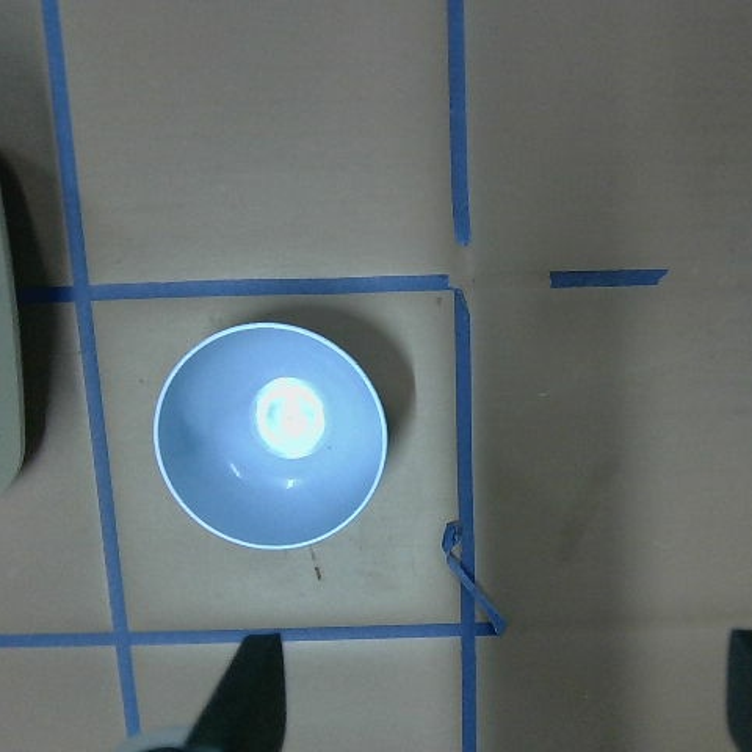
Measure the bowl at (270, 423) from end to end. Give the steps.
Actual span ≈ 13.7 cm
Edges: (154, 435), (387, 435)
Apparent span = 387 - 154 = 233 px
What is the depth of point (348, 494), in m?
0.450
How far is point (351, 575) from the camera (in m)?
0.497
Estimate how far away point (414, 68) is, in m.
0.435
